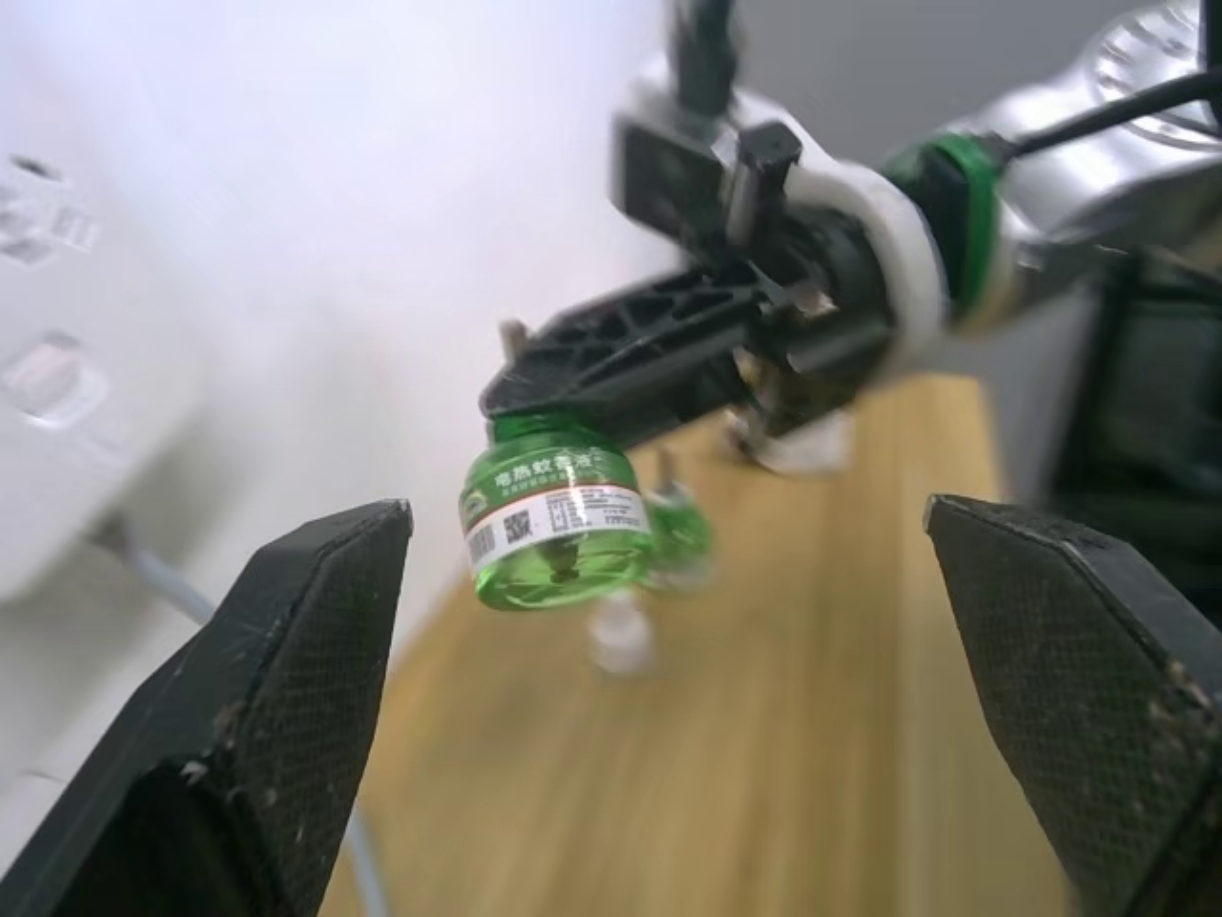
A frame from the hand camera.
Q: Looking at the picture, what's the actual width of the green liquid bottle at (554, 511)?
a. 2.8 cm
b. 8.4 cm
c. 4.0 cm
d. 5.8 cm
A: c
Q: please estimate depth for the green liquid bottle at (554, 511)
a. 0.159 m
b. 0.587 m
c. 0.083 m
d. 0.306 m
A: a
